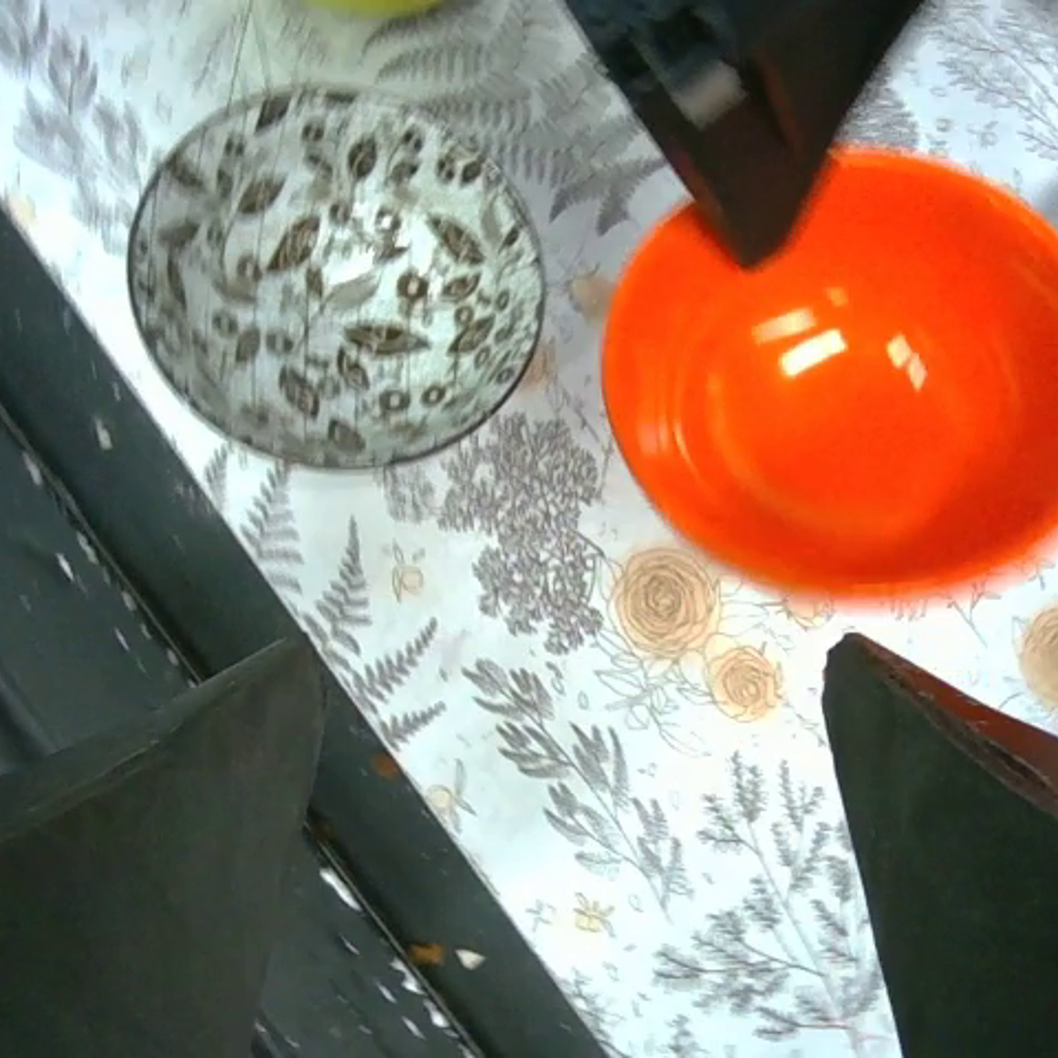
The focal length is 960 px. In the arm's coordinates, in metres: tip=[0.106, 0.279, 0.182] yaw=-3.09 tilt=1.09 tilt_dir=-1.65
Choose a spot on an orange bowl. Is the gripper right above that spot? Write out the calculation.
Orange bowl: pixel (867, 391)
Where the gripper would land: (455, 695)
Offset right in the image ≈ 0.091 m
Offset up in the image ≈ 0.072 m
Image right, in the arm's axes = (cos(yaw), sin(yaw)) = (cos(-3.09), sin(-3.09)) = (-0.999, -0.052)
Image up, in the arm's axes = (-sin(yaw), cos(yaw)) = (0.052, -0.999)
Move = offset right × image right + offset up × image up = 0.091 × (-0.999, -0.052) + 0.072 × (0.052, -0.999) = (-0.087, -0.077) m
Target = tip + move = (0.106, 0.279) + (-0.087, -0.077) = (0.019, 0.202) m
Length of the move = √((-0.087)² + (-0.077)²) = 0.116 m
Lined up (within 0.02 m)? 0.116 ≥ 0.02, so no
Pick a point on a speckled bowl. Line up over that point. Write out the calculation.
Speckled bowl: pixel (336, 243)
Where the gripper would land: (455, 695)
Offset right in the image ≈ -0.045 m
Offset up in the image ≈ 0.149 m
Image right, in the arm's axes = (cos(yaw), sin(yaw)) = (cos(-3.09), sin(-3.09)) = (-0.999, -0.052)
Image up, in the arm's axes = (-sin(yaw), cos(yaw)) = (0.052, -0.999)
Move = offset right × image right + offset up × image up = -0.045 × (-0.999, -0.052) + 0.149 × (0.052, -0.999) = (0.053, -0.147) m
Target = tip + move = (0.106, 0.279) + (0.053, -0.147) = (0.159, 0.132) m
Length of the move = √(0.053² + (-0.147)²) = 0.156 m
Lined up before moving (within 0.02 m)? 0.156 ≥ 0.02, so no
